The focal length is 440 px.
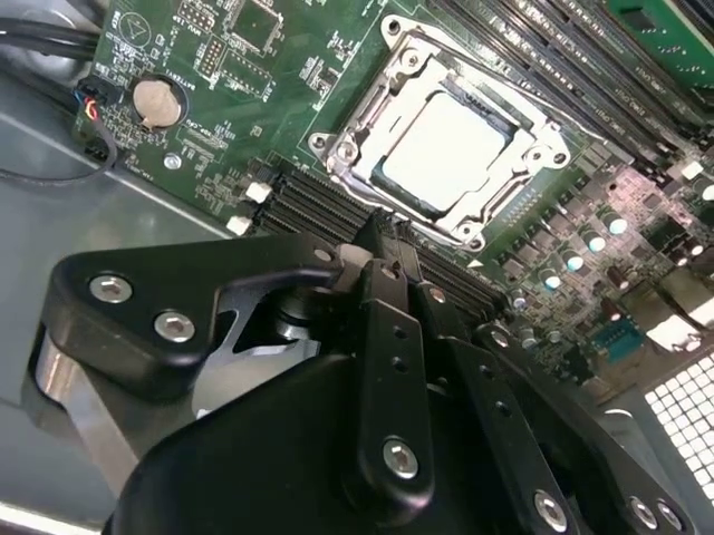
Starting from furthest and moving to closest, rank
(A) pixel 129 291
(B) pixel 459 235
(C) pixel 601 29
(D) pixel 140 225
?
1. (B) pixel 459 235
2. (D) pixel 140 225
3. (C) pixel 601 29
4. (A) pixel 129 291

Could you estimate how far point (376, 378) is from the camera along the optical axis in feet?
0.248

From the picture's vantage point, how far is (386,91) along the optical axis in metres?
0.180

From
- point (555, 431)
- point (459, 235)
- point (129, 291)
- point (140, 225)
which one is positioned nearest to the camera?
point (129, 291)

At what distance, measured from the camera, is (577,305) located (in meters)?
0.247

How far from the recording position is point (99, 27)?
0.185 m

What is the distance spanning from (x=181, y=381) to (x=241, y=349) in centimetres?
3.3

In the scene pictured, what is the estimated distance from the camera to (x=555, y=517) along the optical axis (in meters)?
0.063

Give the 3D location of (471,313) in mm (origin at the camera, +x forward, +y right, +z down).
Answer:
(249, 65, 27)

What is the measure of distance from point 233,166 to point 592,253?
0.185 m

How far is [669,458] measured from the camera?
207 mm

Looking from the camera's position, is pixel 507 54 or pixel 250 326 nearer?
pixel 250 326

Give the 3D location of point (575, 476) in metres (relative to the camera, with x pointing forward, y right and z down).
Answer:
(0.088, 0.044, 0.043)

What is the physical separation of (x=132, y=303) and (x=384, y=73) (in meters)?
0.142

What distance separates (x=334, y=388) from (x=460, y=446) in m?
0.025

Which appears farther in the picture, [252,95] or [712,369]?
[712,369]

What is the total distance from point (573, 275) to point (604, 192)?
51 mm

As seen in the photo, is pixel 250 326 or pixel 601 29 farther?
pixel 601 29

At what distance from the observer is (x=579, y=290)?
241 mm

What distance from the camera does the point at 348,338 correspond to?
0.322 ft

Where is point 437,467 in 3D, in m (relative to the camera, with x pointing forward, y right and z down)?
(0.072, 0.014, 0.033)

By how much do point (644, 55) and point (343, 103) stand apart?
121mm

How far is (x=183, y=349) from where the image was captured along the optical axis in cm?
6.7
